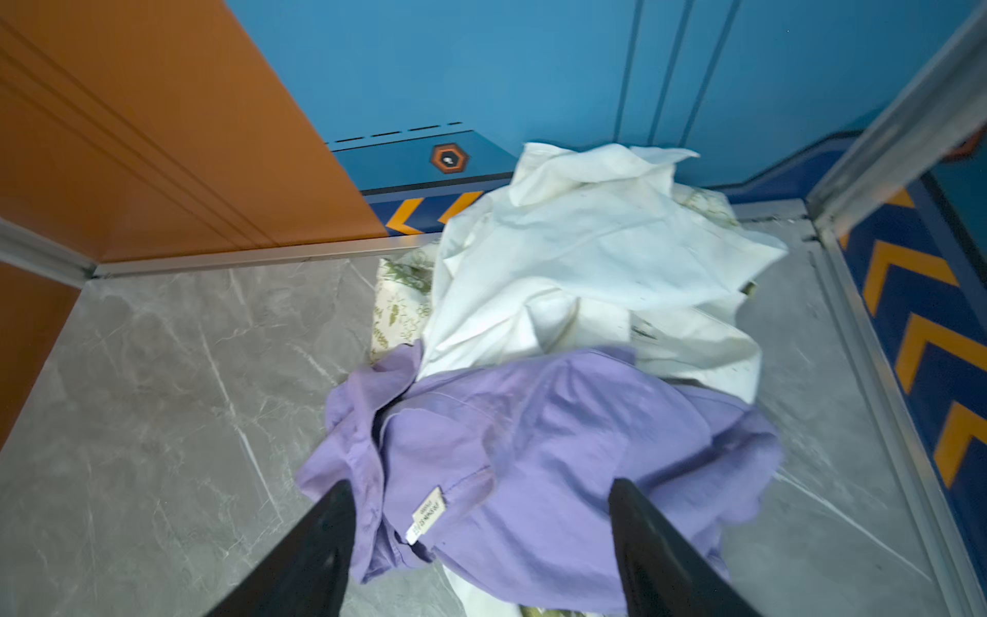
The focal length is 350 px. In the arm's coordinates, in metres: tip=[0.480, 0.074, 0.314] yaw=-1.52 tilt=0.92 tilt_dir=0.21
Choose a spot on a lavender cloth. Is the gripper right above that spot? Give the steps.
Lavender cloth: at (522, 435)
Where the gripper would land: (525, 482)
Gap right in the picture ~ 0.000 m
Gap up in the picture ~ 0.027 m
Picture right, in the arm's axes = (cos(yaw), sin(yaw)) = (cos(-1.52), sin(-1.52)) = (0.051, -0.999)
Picture up, in the arm's axes = (-sin(yaw), cos(yaw)) = (0.999, 0.051)
Move = gap right * picture right + gap up * picture up = 0.000 * (0.051, -0.999) + 0.027 * (0.999, 0.051) = (0.027, 0.001) m
Goal = tip + move = (0.480, 0.074) + (0.027, 0.001) = (0.507, 0.075) m
Distance to move = sqrt(0.027**2 + 0.001**2) = 0.027 m
Lined up (within 0.02 m)? 0.027 >= 0.02, so no
